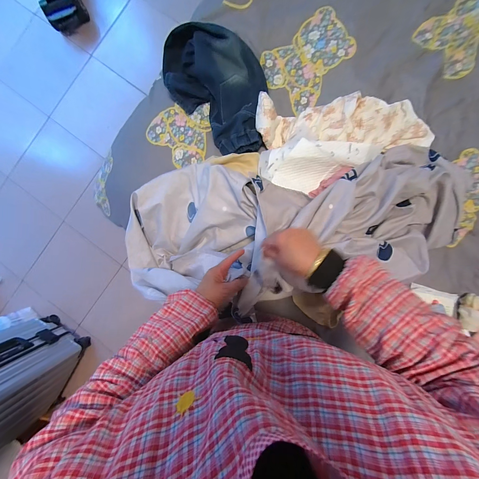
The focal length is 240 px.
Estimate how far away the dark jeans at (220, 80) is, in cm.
66.3
